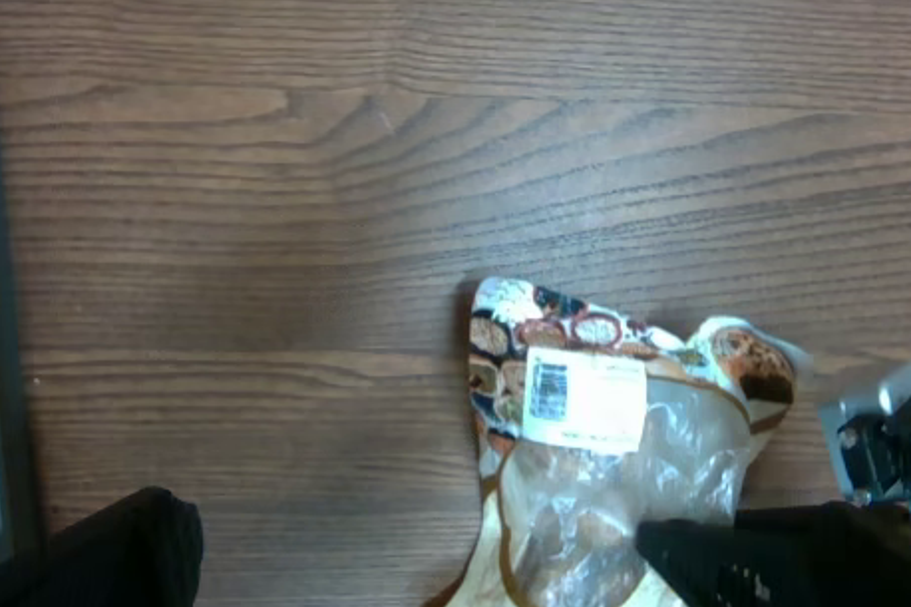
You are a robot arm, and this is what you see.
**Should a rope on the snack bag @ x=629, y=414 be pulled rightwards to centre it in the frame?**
No.

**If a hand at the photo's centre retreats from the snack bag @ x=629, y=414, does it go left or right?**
Left.

